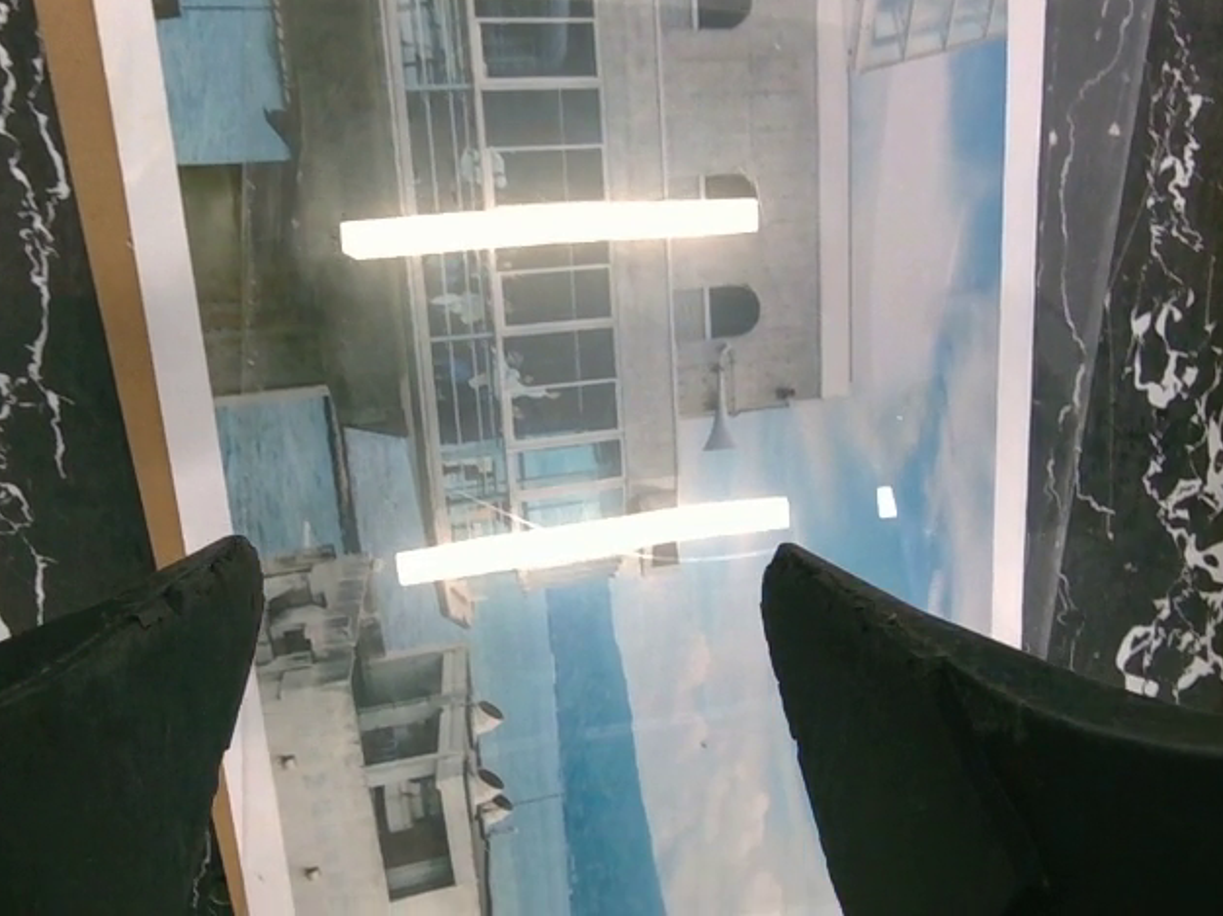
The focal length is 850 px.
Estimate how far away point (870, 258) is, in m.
0.285
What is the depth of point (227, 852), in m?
0.272
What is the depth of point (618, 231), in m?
0.264
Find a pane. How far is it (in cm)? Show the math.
Position in the image: (546, 47)
Edge pixels: (485, 49), (594, 49)
Apparent size = 594 - 485 = 109 px
True size ≈ 3.3 cm
Depth = focal length × true size / apparent size = 850 × 3.3 / 109 = 25.7 cm
